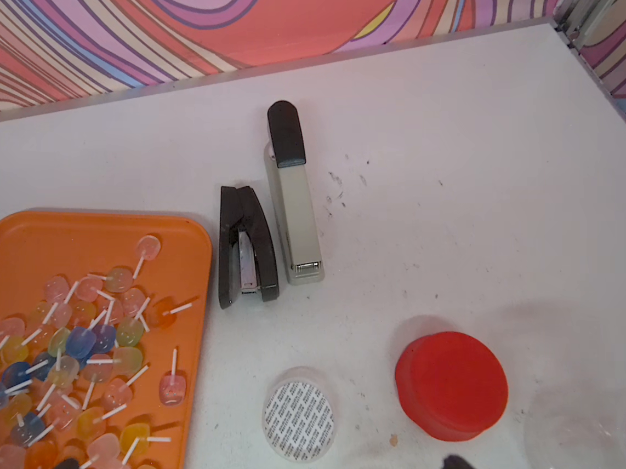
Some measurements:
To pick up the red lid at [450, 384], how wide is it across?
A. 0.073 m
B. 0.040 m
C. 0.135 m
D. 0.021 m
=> A.
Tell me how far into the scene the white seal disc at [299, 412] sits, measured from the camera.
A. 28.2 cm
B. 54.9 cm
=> A.
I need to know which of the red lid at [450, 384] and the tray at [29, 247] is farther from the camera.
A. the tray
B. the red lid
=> A.
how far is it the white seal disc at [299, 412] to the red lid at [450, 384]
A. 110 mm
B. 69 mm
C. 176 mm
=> A.
